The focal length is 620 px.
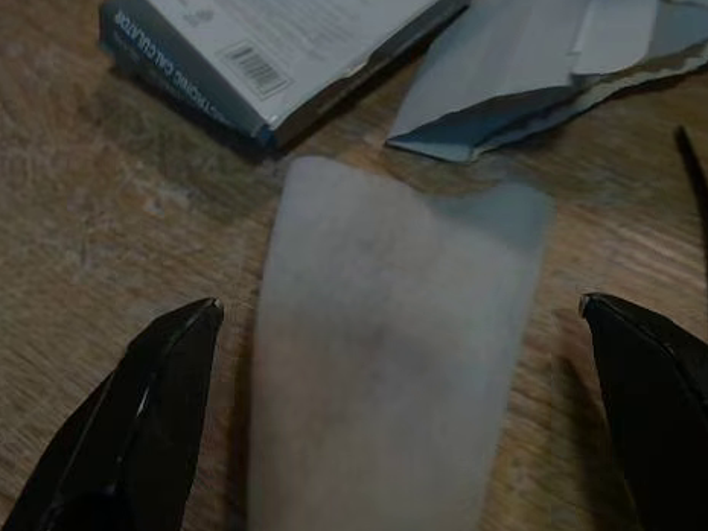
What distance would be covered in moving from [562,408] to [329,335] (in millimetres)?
46

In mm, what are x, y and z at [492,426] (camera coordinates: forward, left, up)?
(111, -24, -28)

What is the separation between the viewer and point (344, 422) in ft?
0.352

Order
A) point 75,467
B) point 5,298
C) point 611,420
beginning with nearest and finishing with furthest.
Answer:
point 75,467 → point 611,420 → point 5,298

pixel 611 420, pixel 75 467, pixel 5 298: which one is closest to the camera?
pixel 75 467

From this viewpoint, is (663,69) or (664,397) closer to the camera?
(664,397)

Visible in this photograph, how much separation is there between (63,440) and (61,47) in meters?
0.155

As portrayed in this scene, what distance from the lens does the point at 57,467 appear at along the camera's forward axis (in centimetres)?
6.9

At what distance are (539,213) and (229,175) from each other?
76 mm

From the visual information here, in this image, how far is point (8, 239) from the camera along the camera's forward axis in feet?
0.481

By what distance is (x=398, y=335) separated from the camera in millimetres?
116

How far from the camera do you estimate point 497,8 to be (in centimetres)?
16.0

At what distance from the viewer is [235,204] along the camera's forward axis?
0.492ft

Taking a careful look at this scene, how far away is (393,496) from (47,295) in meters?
0.088

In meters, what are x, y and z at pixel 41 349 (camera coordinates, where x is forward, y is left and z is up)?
(0.131, 0.066, -0.017)

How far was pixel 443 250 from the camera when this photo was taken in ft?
0.421

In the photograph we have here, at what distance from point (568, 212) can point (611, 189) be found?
0.013 metres

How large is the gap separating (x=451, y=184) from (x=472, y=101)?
0.020 meters

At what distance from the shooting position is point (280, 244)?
13.1 cm

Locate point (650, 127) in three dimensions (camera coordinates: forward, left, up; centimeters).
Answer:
(15.7, -7.7, 3.6)

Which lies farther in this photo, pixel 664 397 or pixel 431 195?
pixel 431 195

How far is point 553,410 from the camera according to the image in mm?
117
